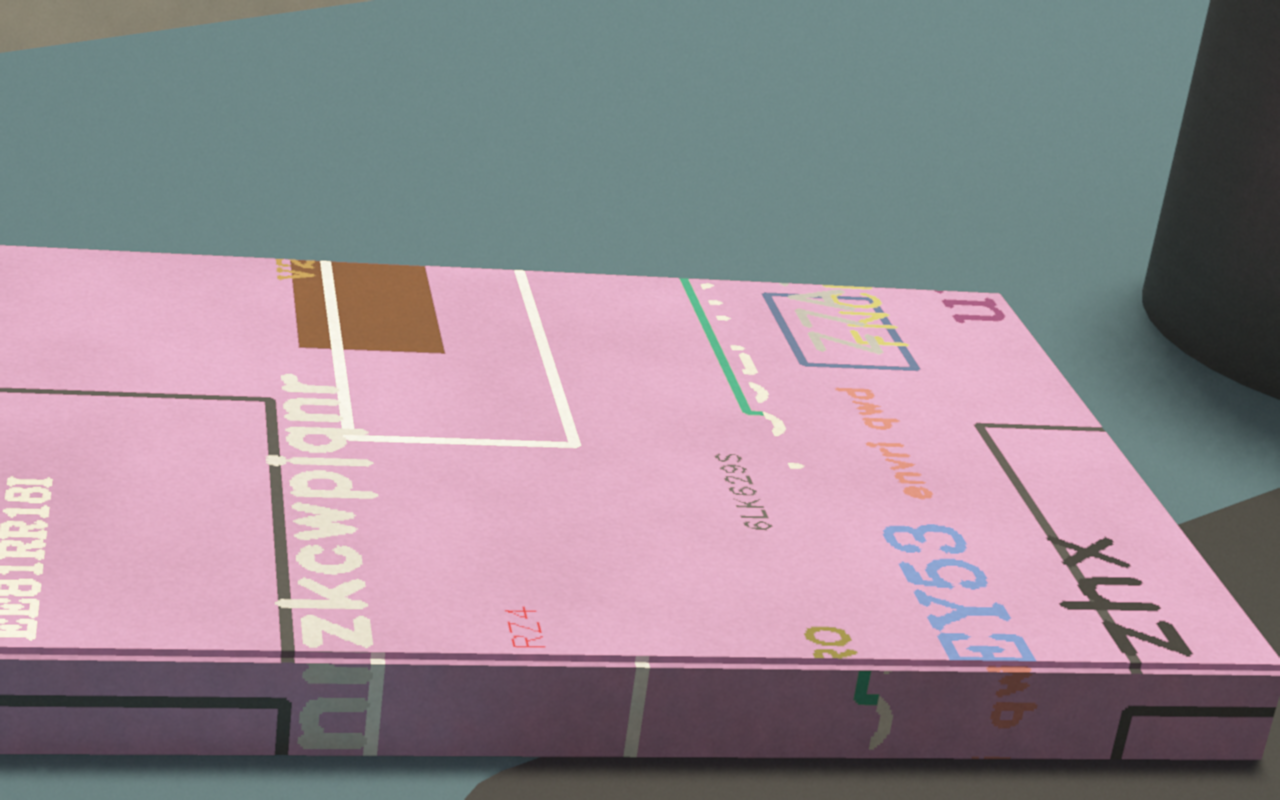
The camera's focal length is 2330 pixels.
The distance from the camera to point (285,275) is 14 inches.
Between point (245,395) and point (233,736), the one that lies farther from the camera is point (245,395).
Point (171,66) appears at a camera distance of 20 inches.
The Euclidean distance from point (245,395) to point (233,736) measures 3 inches.
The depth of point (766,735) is 11 inches.
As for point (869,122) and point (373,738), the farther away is point (869,122).
